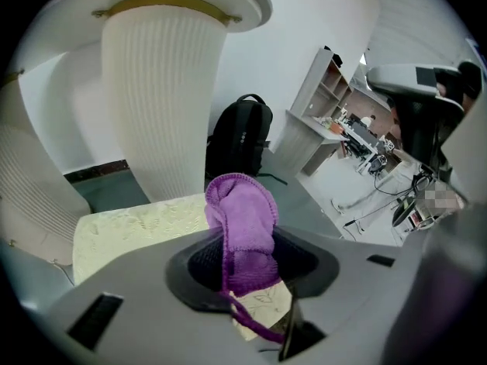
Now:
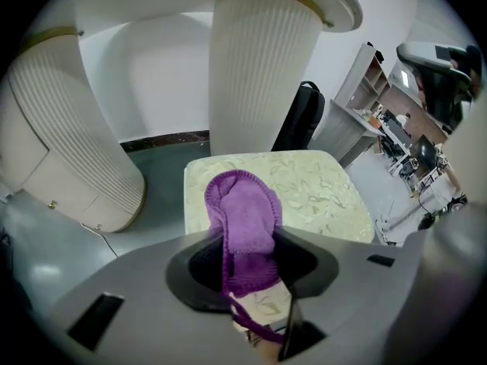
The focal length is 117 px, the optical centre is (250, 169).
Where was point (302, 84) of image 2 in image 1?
[244, 98]
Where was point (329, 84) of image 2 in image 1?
[283, 94]
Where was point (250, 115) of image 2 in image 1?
[150, 151]
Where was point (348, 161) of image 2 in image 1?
[313, 169]
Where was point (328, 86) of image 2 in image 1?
[281, 96]
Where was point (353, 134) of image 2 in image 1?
[311, 143]
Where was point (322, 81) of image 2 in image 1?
[274, 92]
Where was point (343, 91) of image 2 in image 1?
[299, 100]
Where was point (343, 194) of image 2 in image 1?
hidden
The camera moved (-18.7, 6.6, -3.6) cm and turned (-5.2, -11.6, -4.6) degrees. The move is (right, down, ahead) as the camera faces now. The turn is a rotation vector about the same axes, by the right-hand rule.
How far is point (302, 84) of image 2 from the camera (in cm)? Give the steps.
Same point in image 1: (244, 98)
Lens distortion: too large to triangulate
Estimated depth ≈ 53.5 cm
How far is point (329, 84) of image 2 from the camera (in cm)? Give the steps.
Same point in image 1: (283, 94)
Lens distortion: too large to triangulate
Estimated depth ≈ 70.4 cm
